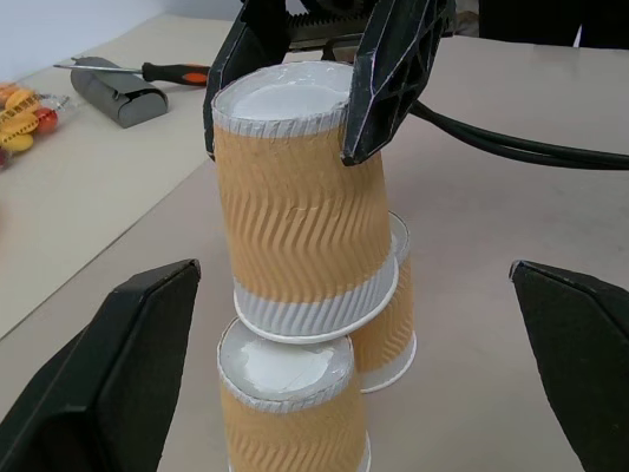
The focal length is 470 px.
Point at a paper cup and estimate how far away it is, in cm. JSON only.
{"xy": [299, 452], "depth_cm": 17.7}
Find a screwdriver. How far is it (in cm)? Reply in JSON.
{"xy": [191, 74], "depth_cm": 57.8}
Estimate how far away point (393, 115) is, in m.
0.134
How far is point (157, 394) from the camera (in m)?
0.076
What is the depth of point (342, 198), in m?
0.145
